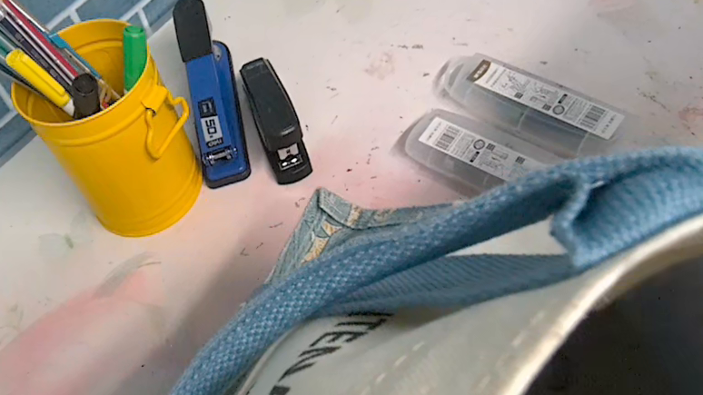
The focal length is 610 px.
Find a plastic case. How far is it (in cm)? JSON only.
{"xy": [549, 113], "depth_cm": 45.6}
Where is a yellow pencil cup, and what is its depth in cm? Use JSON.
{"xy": [124, 154], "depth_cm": 41.1}
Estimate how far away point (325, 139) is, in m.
0.489
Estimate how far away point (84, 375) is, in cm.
42.1
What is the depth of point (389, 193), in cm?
45.1
